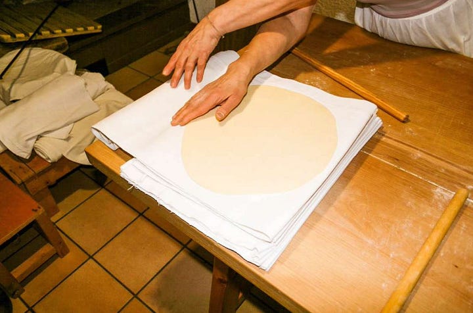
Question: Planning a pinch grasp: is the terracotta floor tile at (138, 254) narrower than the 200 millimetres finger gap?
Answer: no

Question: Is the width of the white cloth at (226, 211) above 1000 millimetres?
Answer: no

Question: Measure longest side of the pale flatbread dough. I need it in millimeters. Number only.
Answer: 311

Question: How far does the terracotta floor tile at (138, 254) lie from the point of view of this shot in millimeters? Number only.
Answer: 1682

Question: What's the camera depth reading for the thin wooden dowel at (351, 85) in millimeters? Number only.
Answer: 1000

